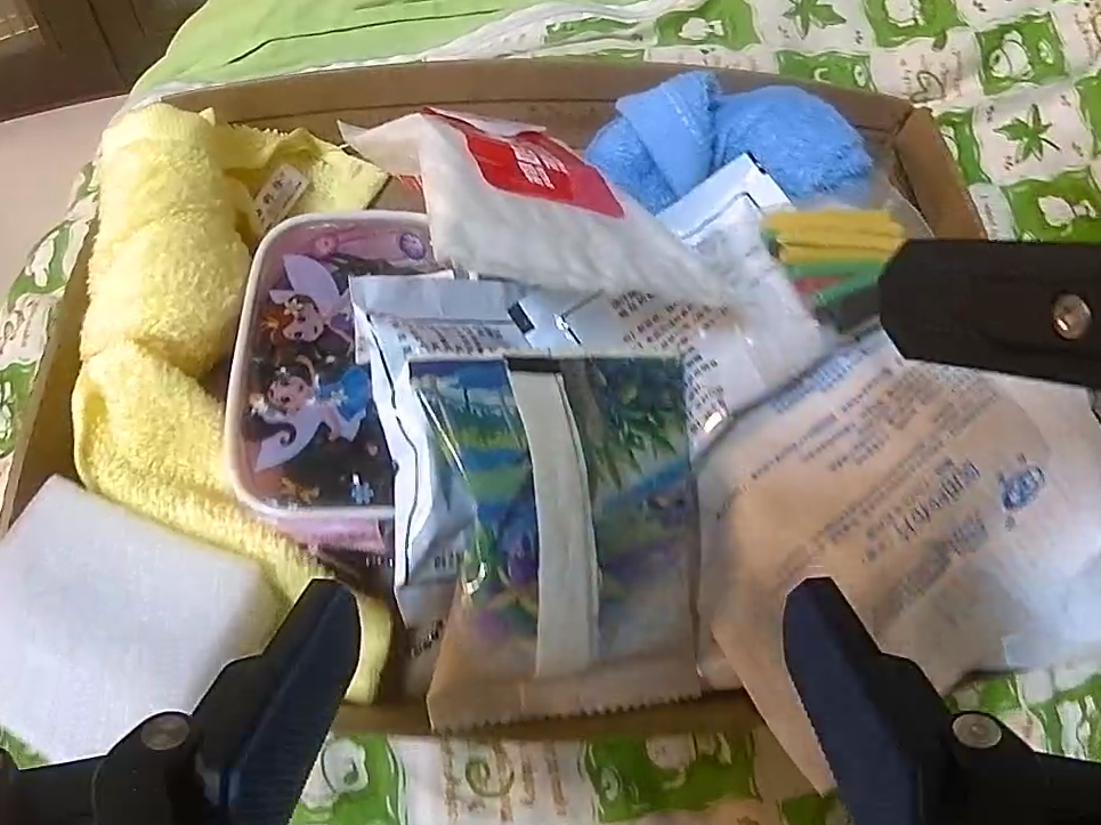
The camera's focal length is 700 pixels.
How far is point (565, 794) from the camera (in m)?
0.172
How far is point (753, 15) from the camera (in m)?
0.270
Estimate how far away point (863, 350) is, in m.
0.178
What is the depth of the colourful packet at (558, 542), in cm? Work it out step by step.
True span: about 8.9 cm
Opposite edges: (548, 358), (568, 713)
Apparent span = sqrt((568 - 548)^2 + (713 - 358)^2) = 356 px
Depth = focal length * true span / apparent span = 700 * 8.9 / 356 = 17.5 cm
